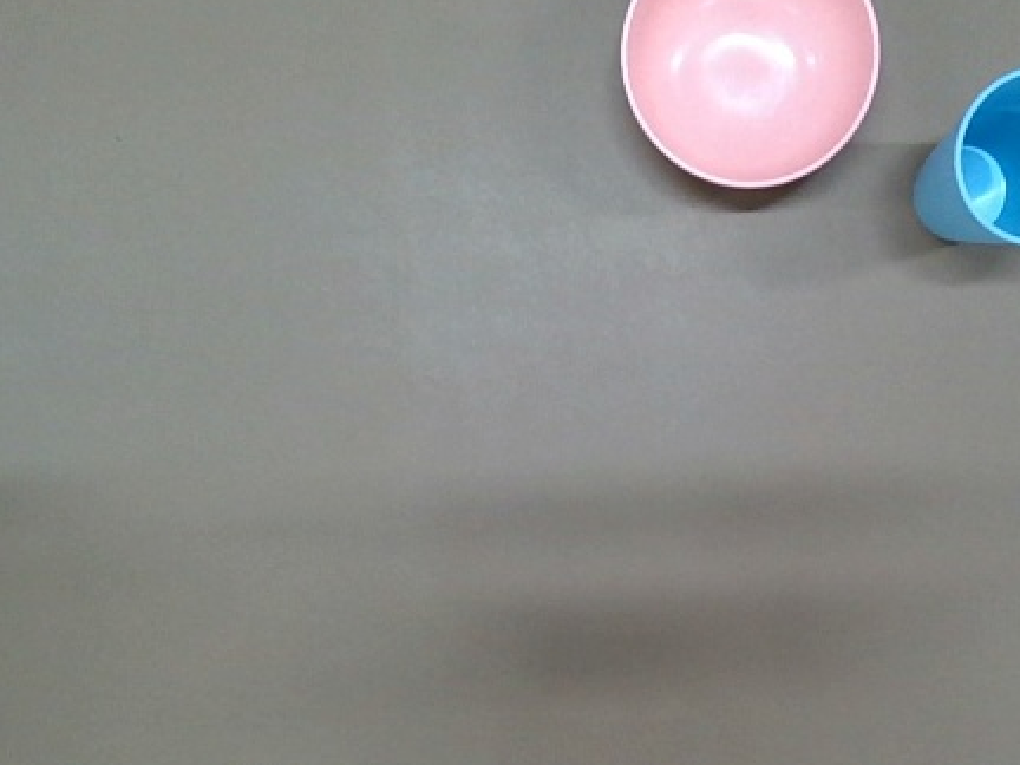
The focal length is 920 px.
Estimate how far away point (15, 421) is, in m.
0.547
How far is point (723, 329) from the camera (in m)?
0.544
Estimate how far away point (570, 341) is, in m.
0.544
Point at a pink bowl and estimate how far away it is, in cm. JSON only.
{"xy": [749, 55], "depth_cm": 51.0}
